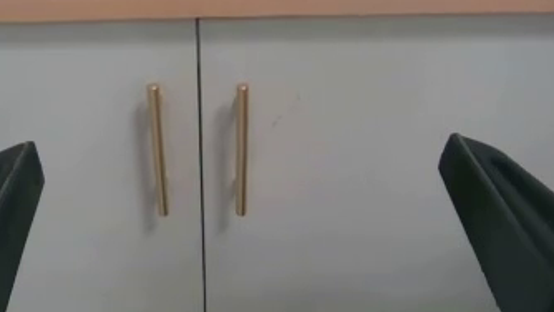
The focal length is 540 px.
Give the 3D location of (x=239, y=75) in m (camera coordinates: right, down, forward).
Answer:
(-0.035, -0.075, 0.504)

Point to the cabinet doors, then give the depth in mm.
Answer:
(189, 148), 542 mm

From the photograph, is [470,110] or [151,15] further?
[470,110]

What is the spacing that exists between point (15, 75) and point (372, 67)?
1.090 ft

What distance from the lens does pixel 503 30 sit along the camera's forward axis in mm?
515

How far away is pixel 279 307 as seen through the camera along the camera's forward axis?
2.258ft

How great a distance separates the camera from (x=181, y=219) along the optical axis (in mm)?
590

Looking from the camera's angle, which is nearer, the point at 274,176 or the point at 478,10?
the point at 478,10

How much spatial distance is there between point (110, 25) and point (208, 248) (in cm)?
28.0

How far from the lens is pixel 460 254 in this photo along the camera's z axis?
2.193 ft

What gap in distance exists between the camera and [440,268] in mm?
679

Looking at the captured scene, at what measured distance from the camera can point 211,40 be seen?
48.2 centimetres

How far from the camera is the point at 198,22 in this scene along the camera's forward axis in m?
0.48

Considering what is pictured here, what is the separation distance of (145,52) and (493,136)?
0.36 meters

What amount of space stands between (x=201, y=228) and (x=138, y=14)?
0.25 metres

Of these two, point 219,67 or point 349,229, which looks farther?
point 349,229

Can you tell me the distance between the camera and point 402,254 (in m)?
0.66

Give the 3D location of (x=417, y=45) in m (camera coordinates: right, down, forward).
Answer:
(0.126, -0.100, 0.512)
